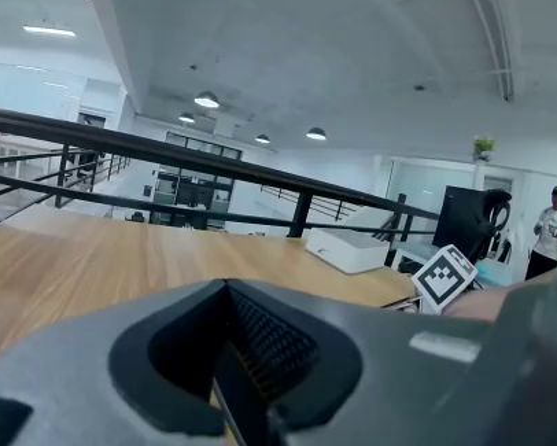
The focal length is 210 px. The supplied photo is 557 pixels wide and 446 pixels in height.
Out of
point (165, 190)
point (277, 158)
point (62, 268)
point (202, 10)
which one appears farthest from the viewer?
point (277, 158)

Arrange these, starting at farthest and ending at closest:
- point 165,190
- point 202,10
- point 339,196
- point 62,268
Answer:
point 165,190
point 202,10
point 339,196
point 62,268

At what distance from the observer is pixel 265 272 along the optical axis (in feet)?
1.752

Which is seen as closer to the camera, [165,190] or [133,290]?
[133,290]

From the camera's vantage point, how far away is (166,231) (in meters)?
0.565

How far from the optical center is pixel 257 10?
2.373 metres

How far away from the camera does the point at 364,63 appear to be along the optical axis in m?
3.609

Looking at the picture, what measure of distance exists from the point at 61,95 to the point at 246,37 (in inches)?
182.11

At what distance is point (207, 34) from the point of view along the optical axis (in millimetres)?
2994

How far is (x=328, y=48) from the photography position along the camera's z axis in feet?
10.824

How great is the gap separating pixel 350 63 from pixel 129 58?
4332 millimetres

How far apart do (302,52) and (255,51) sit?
1.038 meters

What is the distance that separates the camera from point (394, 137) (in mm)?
5448

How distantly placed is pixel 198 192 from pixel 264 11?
6.467 meters

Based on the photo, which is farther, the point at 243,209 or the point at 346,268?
the point at 243,209

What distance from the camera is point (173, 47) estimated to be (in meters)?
3.311

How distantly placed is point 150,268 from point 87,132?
50.9 cm

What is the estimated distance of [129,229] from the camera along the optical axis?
479mm

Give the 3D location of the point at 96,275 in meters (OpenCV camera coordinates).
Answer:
(-0.303, 0.108, 0.275)

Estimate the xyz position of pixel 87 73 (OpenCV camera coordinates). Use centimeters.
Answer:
(-449.0, -352.8, 275.5)

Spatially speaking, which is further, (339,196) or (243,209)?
(243,209)

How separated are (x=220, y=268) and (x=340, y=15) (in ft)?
13.174

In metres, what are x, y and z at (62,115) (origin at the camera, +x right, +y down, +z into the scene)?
(-4.856, -2.292, 2.656)
